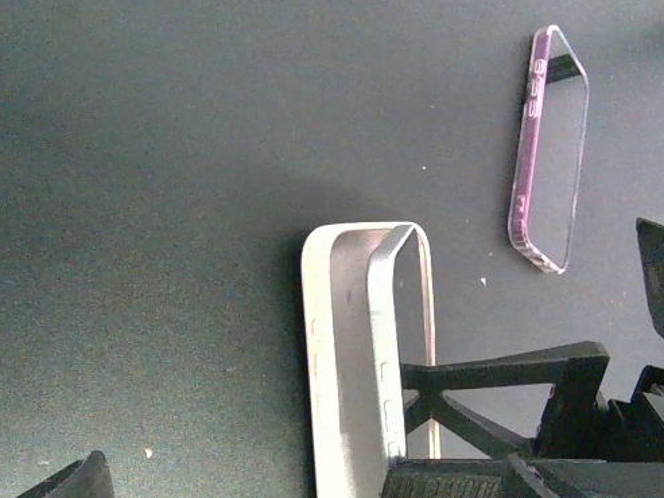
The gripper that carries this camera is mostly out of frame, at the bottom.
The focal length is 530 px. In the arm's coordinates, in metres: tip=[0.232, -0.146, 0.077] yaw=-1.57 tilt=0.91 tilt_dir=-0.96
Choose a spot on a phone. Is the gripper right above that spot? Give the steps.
Phone: pixel (540, 221)
Going straight down, the gripper lands at: (120, 431)
Error right in the image ≈ 0.276 m
Error up in the image ≈ 0.094 m
Image right, in the arm's axes = (cos(yaw), sin(yaw)) = (cos(-1.57), sin(-1.57)) = (0.001, -1.000)
Image up, in the arm's axes = (-sin(yaw), cos(yaw)) = (1.000, 0.001)
Move = error right × image right + error up × image up = 0.276 × (0.001, -1.000) + 0.094 × (1.000, 0.001) = (0.094, -0.276) m
Target = tip + move = (0.232, -0.146) + (0.094, -0.276) = (0.326, -0.422) m
Distance to move = √(0.094² + (-0.276)²) = 0.292 m
Lined up (within 0.02 m)? 0.292 ≥ 0.02, so no
